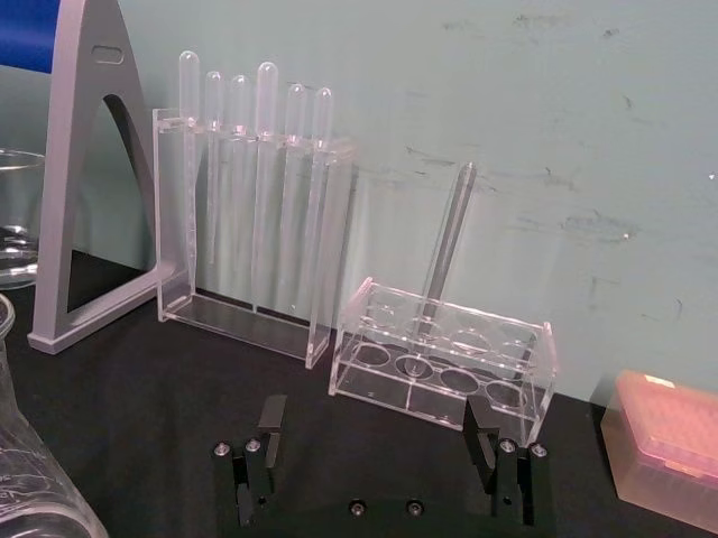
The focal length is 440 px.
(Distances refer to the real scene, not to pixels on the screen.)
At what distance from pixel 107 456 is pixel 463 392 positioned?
0.834 ft

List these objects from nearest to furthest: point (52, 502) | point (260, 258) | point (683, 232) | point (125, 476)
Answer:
point (52, 502) < point (125, 476) < point (683, 232) < point (260, 258)

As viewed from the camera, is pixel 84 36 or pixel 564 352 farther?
pixel 564 352

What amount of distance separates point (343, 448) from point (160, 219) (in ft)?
0.786

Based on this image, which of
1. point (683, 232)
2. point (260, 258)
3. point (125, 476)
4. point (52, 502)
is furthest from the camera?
point (260, 258)

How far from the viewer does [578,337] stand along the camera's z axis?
0.368 meters

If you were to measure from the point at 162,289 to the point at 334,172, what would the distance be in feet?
0.654

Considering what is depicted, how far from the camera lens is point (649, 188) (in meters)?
0.314

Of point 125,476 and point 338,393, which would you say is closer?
point 125,476

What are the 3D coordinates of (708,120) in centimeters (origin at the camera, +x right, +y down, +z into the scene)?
(23.3, -9.9, 29.0)

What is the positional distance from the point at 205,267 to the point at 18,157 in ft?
0.705

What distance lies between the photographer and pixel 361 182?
38.1 centimetres

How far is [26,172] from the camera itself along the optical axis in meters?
0.392

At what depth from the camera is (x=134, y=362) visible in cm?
34.8

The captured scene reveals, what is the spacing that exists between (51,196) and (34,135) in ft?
0.772

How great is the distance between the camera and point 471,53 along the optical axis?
32.0 centimetres

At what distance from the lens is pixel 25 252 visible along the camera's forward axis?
44.3cm

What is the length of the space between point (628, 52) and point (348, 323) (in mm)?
267

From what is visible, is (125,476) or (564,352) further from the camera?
(564,352)

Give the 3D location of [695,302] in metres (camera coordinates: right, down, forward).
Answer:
(0.256, 0.025, 0.331)

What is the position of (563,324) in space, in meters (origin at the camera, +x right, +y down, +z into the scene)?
(0.173, 0.046, 0.368)

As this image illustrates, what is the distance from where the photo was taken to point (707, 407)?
0.313 m

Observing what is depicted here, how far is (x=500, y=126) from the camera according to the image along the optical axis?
331 mm
